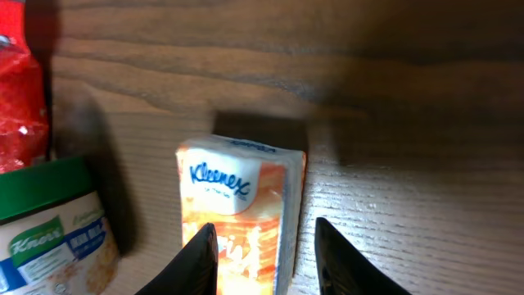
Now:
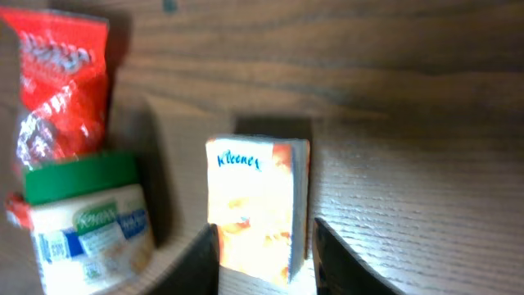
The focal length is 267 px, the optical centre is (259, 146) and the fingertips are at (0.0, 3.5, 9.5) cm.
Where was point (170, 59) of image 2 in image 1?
[110, 44]
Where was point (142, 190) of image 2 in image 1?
[98, 197]
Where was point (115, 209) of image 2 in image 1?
[61, 229]
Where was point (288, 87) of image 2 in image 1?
[250, 79]
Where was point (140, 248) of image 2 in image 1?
[99, 265]
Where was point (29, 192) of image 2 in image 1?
out of view
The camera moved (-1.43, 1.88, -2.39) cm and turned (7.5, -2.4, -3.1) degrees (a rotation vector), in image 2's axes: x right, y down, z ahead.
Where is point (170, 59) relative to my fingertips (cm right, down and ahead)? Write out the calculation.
Match in image 1: (110, 44)
Lens distortion: small
Without the rotation = (110, 44) rotated by (-7.5, 2.4, 3.1) degrees = (134, 77)
Parallax in x = 134 − 170 = -36 px
Pixels from centre = 134 − 259 = -125 px
Depth = (focal length × move right − pixels from centre × move ahead) ÷ parallax = (267 × (-1.43) − (-125) × (-2.39)) ÷ (-36) = (-381.81 − 298.75) ÷ (-36) = -680.56 ÷ (-36) = 18.9 cm
Right of the camera = (x − centre x) × depth ÷ focal length = (170 − 259) × 18.9 ÷ 267 = -6.3 cm
Down from the camera = (y − centre y) × depth ÷ focal length = (59 − 146) × 18.9 ÷ 267 = -6.2 cm
From the fingertips = (right, down, depth) − fingertips = (-6.3, -6.2, 18.9) − (0.0, 3.5, 9.5) = (-6.3, -9.7, 9.4) cm
Between the fingers? no
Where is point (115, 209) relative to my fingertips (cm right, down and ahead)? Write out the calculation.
Match in image 1: (61, 229)
Lens distortion: small
Without the rotation = (61, 229) rotated by (-7.5, 2.4, 3.1) degrees = (64, 255)
Parallax in x = 64 − 115 = -51 px
Pixels from centre = 64 − 259 = -195 px
Depth = (focal length × move right − pixels from centre × move ahead) ÷ parallax = (267 × (-1.43) − (-195) × (-2.39)) ÷ (-51) = (-381.81 − 466.05) ÷ (-51) = -847.86 ÷ (-51) = 16.6 cm
Right of the camera ≈ -9.1 cm
Down from the camera ≈ 4.0 cm
From the fingertips = (right, down, depth) − fingertips = (-9.1, 4.0, 16.6) − (0.0, 3.5, 9.5) = (-9.1, 0.5, 7.1) cm
Between the fingers? no
